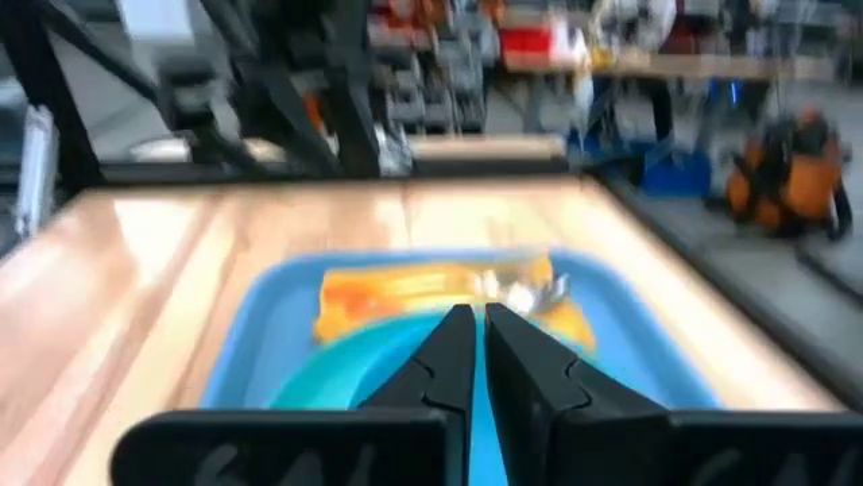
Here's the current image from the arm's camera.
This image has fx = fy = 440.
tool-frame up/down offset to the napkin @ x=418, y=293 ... 13.0 cm down
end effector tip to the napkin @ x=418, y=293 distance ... 30.4 cm
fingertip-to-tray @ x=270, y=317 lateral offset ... 15.7 cm to the left
